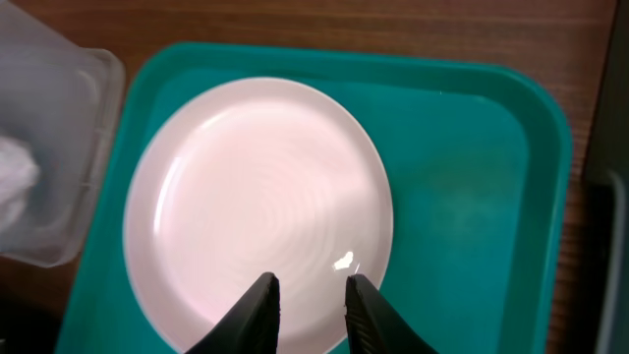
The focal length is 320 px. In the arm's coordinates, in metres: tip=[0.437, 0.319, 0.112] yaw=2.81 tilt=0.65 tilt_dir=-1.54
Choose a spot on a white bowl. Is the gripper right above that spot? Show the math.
White bowl: at (258, 198)
Going straight down, the gripper lands at: (356, 261)
Offset right in the picture ≈ -0.067 m
Offset up in the picture ≈ 0.040 m
Picture right, in the arm's axes = (cos(yaw), sin(yaw)) = (cos(2.81), sin(2.81)) = (-0.946, 0.326)
Picture up, in the arm's axes = (-sin(yaw), cos(yaw)) = (-0.326, -0.946)
Move = offset right × picture right + offset up × picture up = -0.067 × (-0.946, 0.326) + 0.040 × (-0.326, -0.946) = (0.050, -0.060) m
Target = tip + move = (0.437, 0.319) + (0.050, -0.060) = (0.487, 0.259) m
Length of the move = √(0.050² + (-0.060)²) = 0.078 m
Lined up (within 0.02 m)? 0.078 ≥ 0.02, so no
